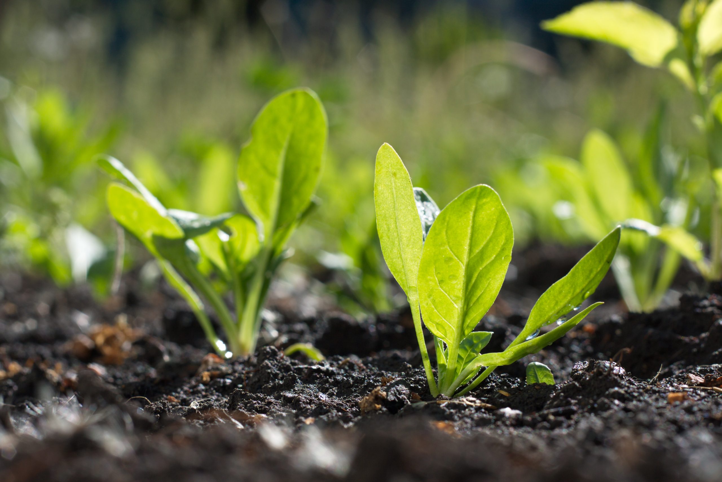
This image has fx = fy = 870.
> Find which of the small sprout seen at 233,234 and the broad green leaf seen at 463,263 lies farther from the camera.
The small sprout, I'd say.
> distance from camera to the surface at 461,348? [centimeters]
It's roughly 24.5cm from the lens.
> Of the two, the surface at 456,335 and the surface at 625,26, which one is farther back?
I'd go with the surface at 625,26.
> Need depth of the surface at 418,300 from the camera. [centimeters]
Looks like 24.5cm.
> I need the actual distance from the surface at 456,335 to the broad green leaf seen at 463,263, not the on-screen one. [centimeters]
2.2cm or so.
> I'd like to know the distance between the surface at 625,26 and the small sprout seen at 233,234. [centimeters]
They're about 16.1cm apart.
